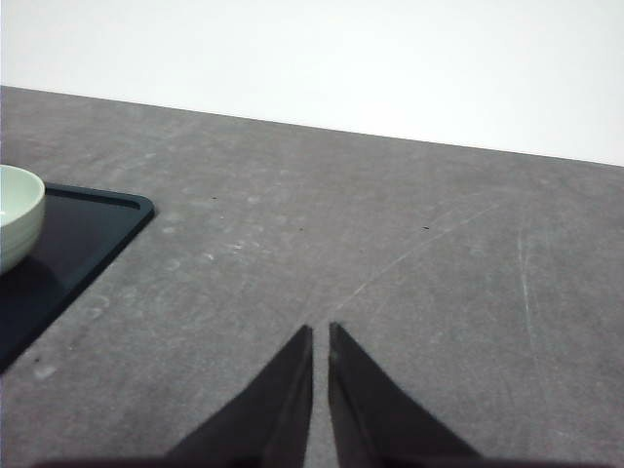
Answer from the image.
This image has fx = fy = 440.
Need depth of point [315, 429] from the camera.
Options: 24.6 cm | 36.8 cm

24.6 cm

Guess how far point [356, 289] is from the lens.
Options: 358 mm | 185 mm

358 mm

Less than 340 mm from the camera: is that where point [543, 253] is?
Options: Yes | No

No

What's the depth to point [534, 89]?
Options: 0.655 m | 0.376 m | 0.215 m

0.655 m

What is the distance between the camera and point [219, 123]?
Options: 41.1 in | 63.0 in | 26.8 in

26.8 in

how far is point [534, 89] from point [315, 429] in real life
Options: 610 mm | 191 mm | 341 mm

610 mm

